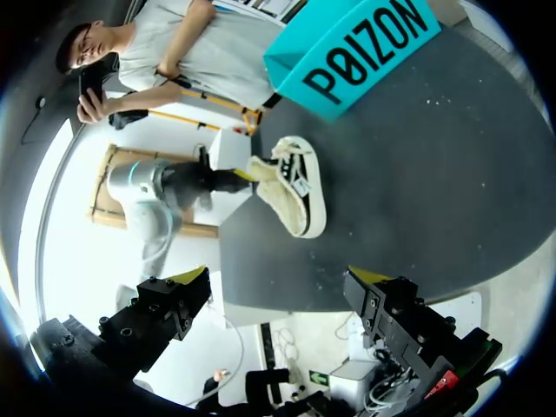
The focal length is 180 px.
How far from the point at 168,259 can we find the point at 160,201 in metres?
1.37

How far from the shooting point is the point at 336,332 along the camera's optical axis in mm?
994

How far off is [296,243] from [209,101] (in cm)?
234.5

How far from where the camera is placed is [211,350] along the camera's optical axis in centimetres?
125.0

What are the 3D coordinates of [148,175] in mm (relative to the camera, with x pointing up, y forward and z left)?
(63, 307, 266)

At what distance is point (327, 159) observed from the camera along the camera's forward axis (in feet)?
1.25

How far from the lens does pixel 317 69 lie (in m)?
0.26

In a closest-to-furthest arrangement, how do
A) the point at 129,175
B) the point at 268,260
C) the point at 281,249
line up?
the point at 129,175
the point at 281,249
the point at 268,260

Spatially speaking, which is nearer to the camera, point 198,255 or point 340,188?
point 340,188

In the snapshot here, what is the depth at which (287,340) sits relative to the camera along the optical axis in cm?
137.3

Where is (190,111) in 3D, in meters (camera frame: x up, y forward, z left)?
(1.178, 1.903, 1.086)

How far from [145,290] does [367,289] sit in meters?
0.10

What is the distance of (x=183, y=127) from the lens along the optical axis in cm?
192.6

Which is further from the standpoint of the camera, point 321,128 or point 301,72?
point 321,128

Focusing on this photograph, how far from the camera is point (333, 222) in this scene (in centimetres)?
34.5

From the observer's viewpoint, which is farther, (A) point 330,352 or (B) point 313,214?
(A) point 330,352

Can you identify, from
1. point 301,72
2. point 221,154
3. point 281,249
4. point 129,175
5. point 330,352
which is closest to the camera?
point 301,72

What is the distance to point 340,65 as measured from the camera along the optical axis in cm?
24.8

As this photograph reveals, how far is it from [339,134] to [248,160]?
0.43m

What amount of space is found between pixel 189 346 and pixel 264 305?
141.1cm

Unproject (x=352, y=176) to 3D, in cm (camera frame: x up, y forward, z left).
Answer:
(5.4, 32.2, -14.1)

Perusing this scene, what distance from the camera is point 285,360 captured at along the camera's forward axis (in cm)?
132.2

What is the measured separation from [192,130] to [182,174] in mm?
2088
